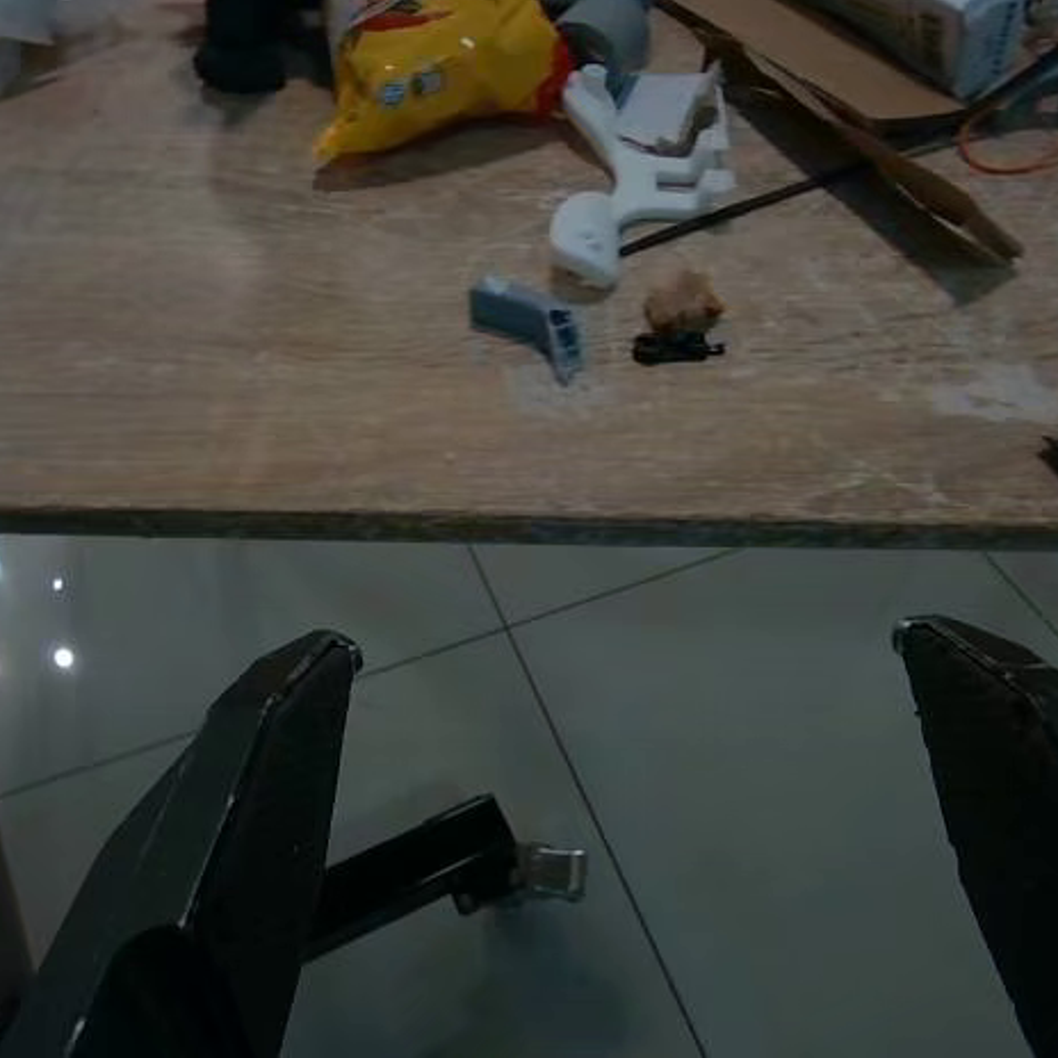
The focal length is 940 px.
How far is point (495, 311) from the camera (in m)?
0.238
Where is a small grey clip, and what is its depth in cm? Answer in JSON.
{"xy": [532, 324], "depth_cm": 23.4}
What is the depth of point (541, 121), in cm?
31.1
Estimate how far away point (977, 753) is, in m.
0.091
